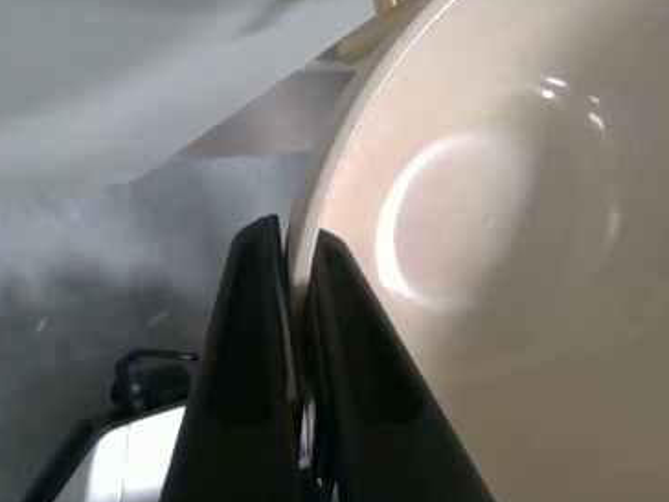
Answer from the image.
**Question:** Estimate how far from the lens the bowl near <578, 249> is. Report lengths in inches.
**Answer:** That's 7.3 inches.

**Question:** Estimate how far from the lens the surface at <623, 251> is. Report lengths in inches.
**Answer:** That's 7.3 inches.

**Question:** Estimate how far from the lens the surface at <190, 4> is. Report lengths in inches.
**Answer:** That's 7.3 inches.

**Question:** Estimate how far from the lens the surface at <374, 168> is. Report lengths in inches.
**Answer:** That's 5.9 inches.

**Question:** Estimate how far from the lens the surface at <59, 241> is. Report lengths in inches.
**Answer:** That's 26.6 inches.

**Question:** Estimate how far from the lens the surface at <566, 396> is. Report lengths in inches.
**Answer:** That's 7.2 inches.

